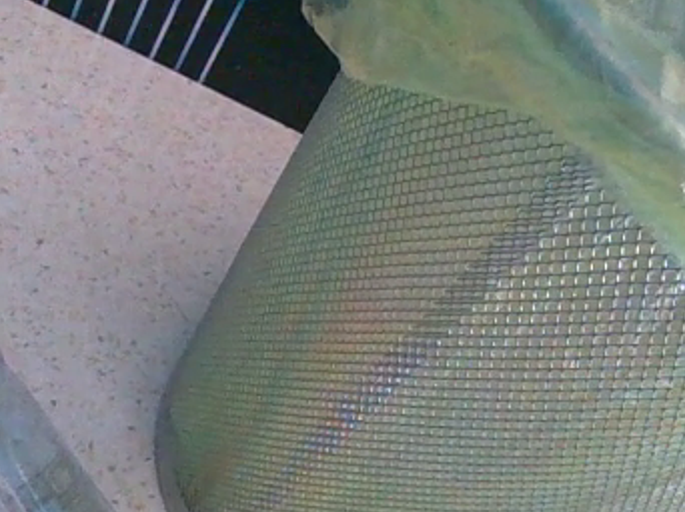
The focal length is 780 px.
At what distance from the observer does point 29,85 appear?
1.611 feet

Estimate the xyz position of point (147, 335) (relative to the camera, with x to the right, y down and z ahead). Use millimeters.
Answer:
(-101, 42, 413)

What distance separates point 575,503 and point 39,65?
1.388ft

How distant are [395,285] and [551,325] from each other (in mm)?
49

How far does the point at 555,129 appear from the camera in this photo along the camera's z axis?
19.1 centimetres

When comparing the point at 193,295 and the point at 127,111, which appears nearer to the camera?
the point at 193,295

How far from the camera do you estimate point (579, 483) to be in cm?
23.3

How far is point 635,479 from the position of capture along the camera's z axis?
22.4 cm

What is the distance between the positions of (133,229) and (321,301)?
8.88 inches

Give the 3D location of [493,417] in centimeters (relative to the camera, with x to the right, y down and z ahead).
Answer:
(4.7, 5.0, 23.6)

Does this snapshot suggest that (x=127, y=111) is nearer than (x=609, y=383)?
No

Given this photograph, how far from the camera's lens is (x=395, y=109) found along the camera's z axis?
0.232 meters

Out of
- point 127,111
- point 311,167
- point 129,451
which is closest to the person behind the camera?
point 311,167

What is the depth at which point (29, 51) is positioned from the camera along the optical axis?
1.675 ft

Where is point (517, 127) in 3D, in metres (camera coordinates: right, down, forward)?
(0.045, -0.033, 0.200)

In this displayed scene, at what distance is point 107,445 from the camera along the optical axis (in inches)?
14.17

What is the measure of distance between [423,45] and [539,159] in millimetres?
47

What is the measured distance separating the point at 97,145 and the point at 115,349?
0.148 metres

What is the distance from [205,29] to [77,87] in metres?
0.100

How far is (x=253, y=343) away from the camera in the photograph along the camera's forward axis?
0.300 meters

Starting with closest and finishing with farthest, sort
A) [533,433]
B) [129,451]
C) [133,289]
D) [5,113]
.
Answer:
[533,433]
[129,451]
[133,289]
[5,113]

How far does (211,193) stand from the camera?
513 millimetres

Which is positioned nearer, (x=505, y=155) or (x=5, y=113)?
(x=505, y=155)
